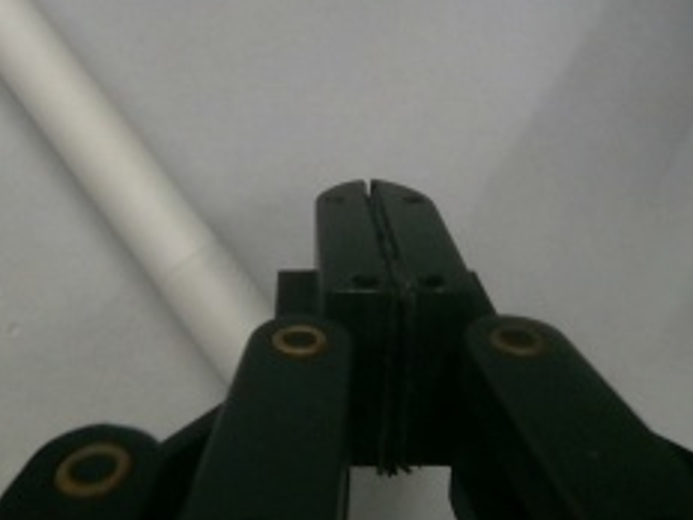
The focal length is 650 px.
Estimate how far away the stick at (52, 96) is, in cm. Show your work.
Physical span ~ 1.3 cm
Opposite edges: (28, 115), (86, 72)
Span in the image = sqrt((86 - 28)**2 + (115 - 72)**2) = 72 px
Distance = focal length * physical span / span in the image = 650 * 1.3 / 72 = 11.7 cm
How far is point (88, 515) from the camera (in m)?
0.052
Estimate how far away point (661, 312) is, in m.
0.118
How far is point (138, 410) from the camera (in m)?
0.102
